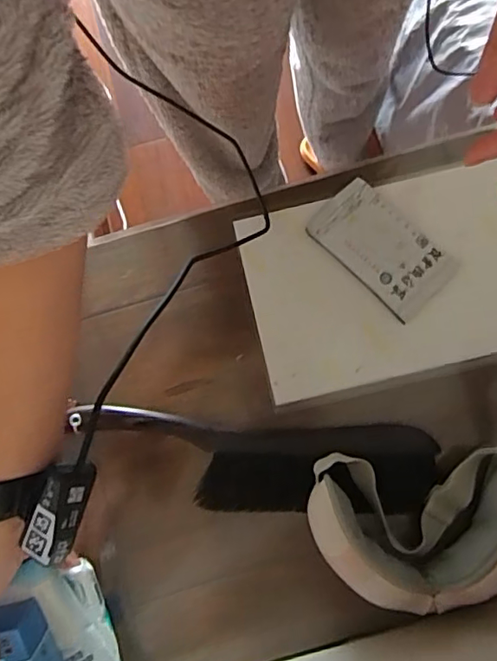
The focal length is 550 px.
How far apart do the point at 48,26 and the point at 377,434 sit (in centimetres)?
43.2

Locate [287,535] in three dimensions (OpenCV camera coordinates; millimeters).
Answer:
(41, 209, 560)

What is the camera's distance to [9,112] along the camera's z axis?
24.0 cm

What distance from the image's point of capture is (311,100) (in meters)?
0.97

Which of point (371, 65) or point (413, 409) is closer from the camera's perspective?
point (413, 409)

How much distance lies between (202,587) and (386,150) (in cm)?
84.7

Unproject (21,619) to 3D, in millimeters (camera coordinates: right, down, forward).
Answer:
(-183, 233, 455)

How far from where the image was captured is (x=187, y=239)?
602 millimetres

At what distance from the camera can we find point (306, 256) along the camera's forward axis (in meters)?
0.58

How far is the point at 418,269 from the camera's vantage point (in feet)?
1.84

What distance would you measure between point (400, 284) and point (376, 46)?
1.389 feet

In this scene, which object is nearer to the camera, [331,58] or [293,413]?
[293,413]

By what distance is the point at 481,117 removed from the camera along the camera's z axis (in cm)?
76.0

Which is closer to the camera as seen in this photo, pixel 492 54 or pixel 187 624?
pixel 492 54

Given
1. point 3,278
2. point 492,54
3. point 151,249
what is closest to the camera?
point 492,54

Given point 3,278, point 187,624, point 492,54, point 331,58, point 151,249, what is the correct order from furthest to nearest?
point 331,58
point 151,249
point 187,624
point 3,278
point 492,54

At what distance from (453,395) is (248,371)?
204 mm

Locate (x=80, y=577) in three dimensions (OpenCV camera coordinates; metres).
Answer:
(-0.150, 0.220, 0.499)

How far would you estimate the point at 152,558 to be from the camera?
1.795 feet

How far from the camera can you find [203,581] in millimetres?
542

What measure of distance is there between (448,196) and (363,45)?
1.099 feet

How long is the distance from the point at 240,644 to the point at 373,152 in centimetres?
97.4

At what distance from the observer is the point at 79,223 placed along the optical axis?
0.981ft
